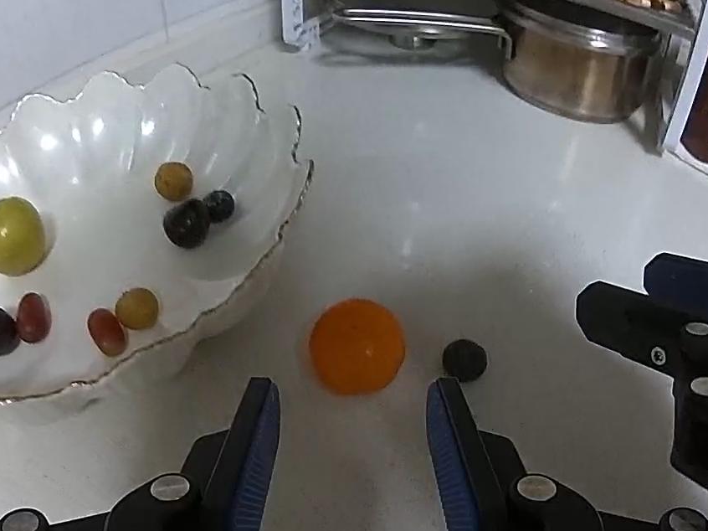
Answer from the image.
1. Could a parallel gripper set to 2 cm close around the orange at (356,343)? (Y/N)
N.
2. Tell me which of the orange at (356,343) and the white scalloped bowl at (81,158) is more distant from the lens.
The white scalloped bowl.
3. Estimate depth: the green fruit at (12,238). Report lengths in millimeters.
Around 260 mm.
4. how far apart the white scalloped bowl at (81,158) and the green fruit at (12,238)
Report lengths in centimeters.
Around 10.7 cm.
